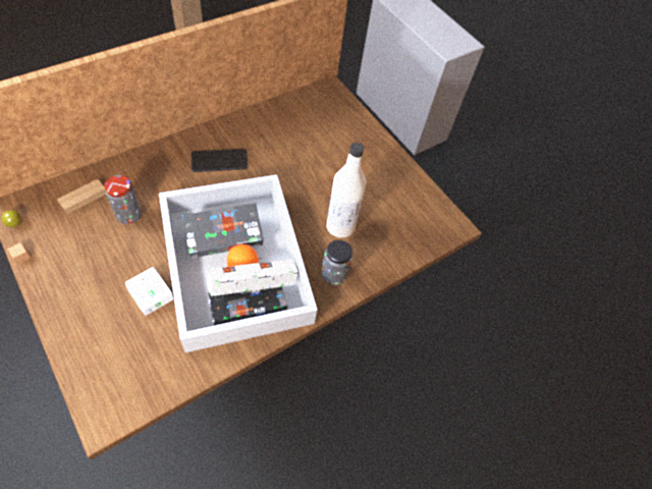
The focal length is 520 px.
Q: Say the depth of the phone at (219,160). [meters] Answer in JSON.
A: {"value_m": 1.5}
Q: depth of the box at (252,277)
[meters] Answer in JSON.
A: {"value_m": 1.2}
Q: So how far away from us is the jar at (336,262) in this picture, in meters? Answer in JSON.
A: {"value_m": 1.2}
